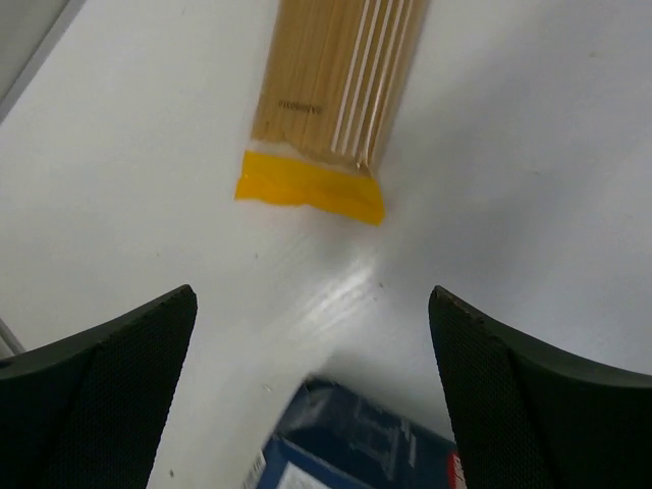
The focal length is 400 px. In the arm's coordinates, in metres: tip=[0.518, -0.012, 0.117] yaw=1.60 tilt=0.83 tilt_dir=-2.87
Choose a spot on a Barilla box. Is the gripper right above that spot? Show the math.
Barilla box: pixel (333, 440)
Going straight down, the gripper lands at: (357, 262)
Offset right in the image ~ -0.004 m
Offset up in the image ~ -0.090 m
Image right, in the arm's axes = (cos(yaw), sin(yaw)) = (cos(1.60), sin(1.60)) = (-0.029, 1.000)
Image up, in the arm's axes = (-sin(yaw), cos(yaw)) = (-1.000, -0.029)
Move = offset right * image right + offset up * image up = -0.004 * (-0.029, 1.000) + (-0.090) * (-1.000, -0.029) = (0.090, -0.001) m
Target = tip + move = (0.518, -0.012) + (0.090, -0.001) = (0.608, -0.013) m
Length of the move = sqrt(0.090**2 + (-0.001)**2) = 0.090 m
Lined up (within 0.02 m)? 0.090 >= 0.02, so no
